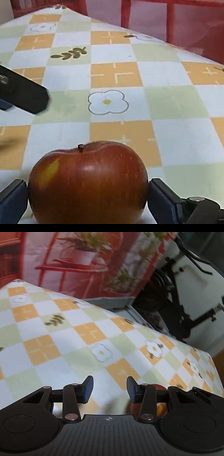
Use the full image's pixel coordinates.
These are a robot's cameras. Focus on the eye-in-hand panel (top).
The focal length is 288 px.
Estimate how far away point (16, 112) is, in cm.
28.8
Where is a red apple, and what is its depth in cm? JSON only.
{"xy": [88, 191], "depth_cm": 11.9}
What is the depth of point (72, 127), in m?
0.26
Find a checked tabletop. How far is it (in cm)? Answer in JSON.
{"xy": [177, 95], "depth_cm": 28.3}
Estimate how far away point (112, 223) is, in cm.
12.3
